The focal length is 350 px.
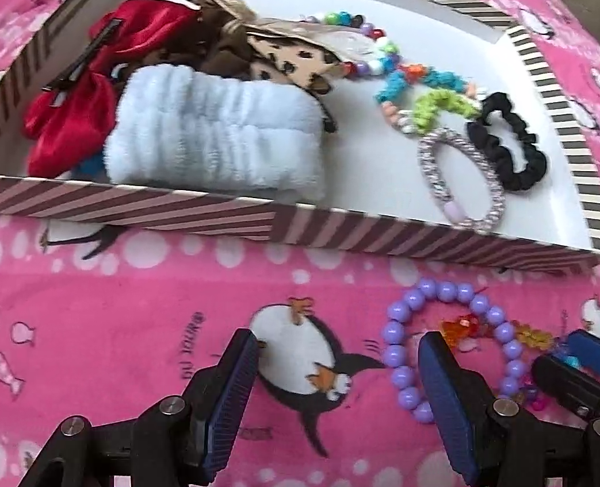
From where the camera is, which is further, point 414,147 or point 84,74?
point 414,147

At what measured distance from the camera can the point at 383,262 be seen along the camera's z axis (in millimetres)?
147

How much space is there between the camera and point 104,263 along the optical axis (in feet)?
0.418

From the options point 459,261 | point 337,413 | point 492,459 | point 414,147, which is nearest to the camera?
point 492,459

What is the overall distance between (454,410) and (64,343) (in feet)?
0.448

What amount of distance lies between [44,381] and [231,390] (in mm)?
86

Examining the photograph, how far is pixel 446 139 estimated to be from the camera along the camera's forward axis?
0.584ft

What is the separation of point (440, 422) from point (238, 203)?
0.295 ft

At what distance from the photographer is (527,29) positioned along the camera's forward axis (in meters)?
0.278

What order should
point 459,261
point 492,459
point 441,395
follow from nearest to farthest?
point 492,459
point 441,395
point 459,261

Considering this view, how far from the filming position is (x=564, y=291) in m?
0.162

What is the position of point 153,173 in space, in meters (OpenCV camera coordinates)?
(-0.048, -0.023, 0.106)

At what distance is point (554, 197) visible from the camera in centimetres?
18.2

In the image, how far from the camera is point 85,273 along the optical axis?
12.4cm

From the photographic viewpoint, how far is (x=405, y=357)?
131 mm

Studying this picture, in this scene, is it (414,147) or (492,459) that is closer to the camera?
(492,459)

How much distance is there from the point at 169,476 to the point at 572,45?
51.9 cm

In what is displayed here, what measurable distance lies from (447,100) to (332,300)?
14.3cm

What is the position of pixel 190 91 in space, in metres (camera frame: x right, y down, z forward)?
(-0.040, -0.054, 0.114)

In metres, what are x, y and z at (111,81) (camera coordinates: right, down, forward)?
(-0.090, -0.075, 0.136)

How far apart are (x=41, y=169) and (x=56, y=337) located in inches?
2.61

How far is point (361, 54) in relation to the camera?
19.7cm
